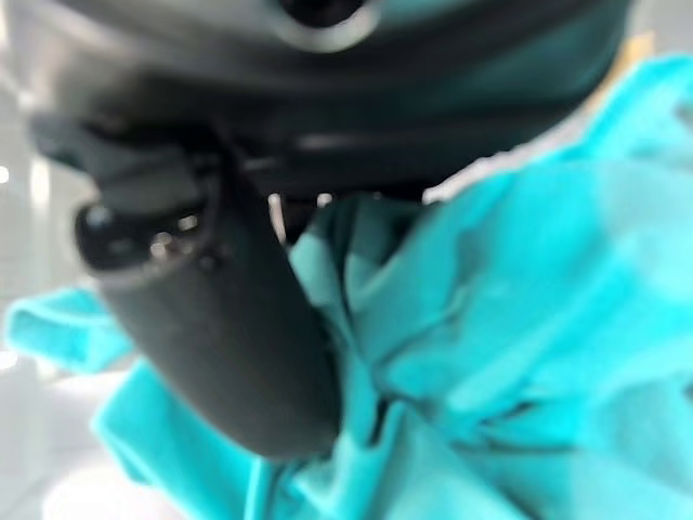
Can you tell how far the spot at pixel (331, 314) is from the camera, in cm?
8.0

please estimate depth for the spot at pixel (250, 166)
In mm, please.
64

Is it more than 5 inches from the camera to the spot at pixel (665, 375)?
no

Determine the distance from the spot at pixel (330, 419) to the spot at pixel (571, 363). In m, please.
0.062

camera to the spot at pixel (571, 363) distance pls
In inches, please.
3.3

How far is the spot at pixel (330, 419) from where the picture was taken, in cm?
7.9

